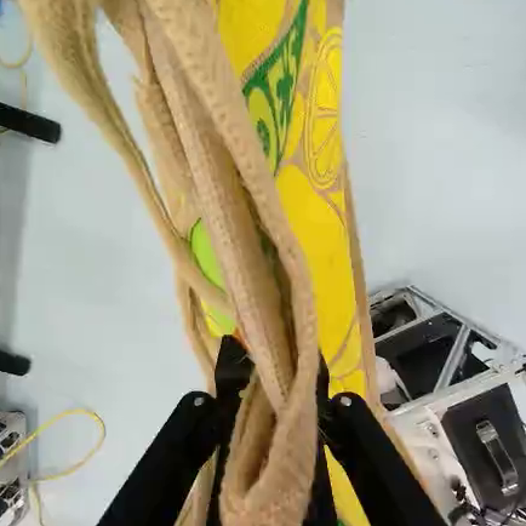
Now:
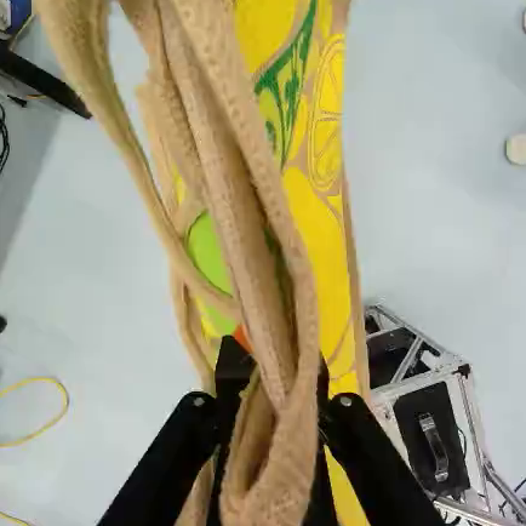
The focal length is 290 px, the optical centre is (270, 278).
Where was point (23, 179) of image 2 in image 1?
[12, 219]
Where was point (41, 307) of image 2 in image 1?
[58, 342]
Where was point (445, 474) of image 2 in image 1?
[514, 487]
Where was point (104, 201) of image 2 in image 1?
[92, 225]
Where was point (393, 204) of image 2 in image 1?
[406, 163]
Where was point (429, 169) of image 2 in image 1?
[445, 111]
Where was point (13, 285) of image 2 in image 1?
[28, 325]
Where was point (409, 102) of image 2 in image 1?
[405, 35]
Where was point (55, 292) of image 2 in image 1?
[67, 326]
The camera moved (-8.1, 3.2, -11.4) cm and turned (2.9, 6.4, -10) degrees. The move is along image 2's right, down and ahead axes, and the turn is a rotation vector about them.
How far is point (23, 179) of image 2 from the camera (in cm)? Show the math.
Same point in image 1: (12, 219)
Lens distortion: small
Corrected for the turn = (12, 219) rotated by (-2.9, -6.4, 10) degrees = (-33, 177)
Shift in x = -33 − 23 = -56 px
Pixels from centre = -33 − 270 = -303 px
Depth = (focal length × move right − pixels from centre × move ahead) / shift = (290 × (-8.1) − (-303) × (-11.4)) / (-56) = (-2349 − 3454.2) / (-56) = -5803.2 / (-56) = 103.6 cm
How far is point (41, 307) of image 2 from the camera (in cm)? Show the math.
Same point in image 1: (58, 342)
Lens distortion: small
Corrected for the turn = (58, 342) rotated by (-2.9, -6.4, 10) degrees = (-9, 319)
Shift in x = -9 − 41 = -50 px
Pixels from centre = -9 − 270 = -279 px
Depth = (focal length × move right − pixels from centre × move ahead) / shift = (290 × (-8.1) − (-279) × (-11.4)) / (-50) = (-2349 − 3180.6) / (-50) = -5529.6 / (-50) = 110.6 cm
